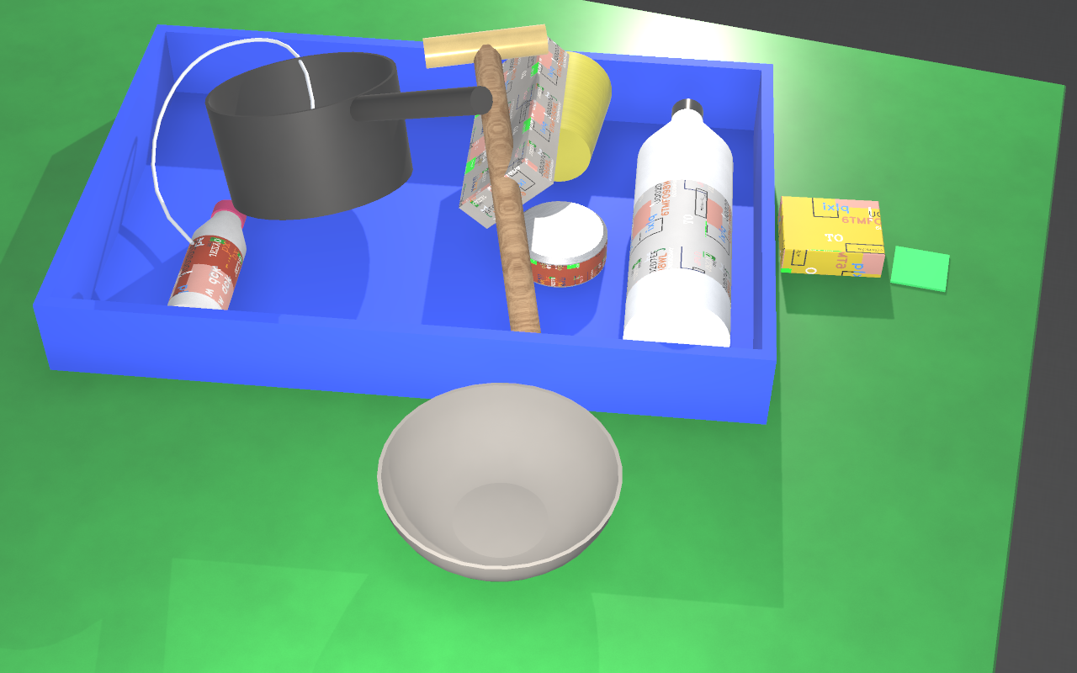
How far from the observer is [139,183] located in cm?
158.3

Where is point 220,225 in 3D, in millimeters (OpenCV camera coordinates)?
(-278, -97, 1469)

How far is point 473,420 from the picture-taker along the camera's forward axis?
1.332m

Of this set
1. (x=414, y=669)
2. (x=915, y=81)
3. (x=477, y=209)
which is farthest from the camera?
(x=915, y=81)

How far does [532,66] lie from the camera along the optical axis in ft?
5.018

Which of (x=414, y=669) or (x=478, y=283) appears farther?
(x=478, y=283)

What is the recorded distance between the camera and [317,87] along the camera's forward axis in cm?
156.0

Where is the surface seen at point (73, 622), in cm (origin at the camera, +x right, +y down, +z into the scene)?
(-34.0, 21.0, 123.1)

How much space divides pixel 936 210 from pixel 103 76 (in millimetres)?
839

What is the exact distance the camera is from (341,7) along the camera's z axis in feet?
5.907

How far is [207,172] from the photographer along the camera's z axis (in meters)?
1.597

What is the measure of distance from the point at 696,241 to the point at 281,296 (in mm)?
367

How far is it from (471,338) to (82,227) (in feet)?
1.186

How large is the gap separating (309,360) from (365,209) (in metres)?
0.233

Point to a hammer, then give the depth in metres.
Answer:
(500, 150), 1.459 metres

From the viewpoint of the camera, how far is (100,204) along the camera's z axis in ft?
4.848

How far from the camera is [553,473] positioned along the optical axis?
4.343 ft

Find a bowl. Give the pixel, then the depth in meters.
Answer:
(500, 480), 1.327 meters
